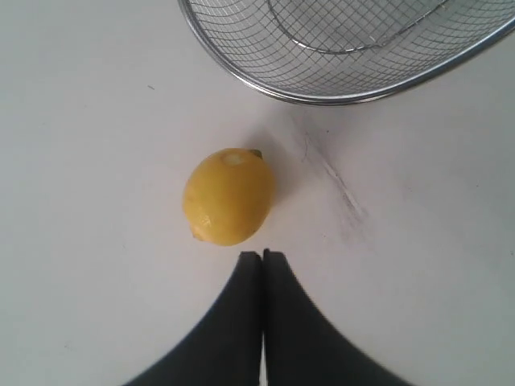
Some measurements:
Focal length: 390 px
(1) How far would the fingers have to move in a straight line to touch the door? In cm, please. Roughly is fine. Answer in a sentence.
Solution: I can't see the door here.
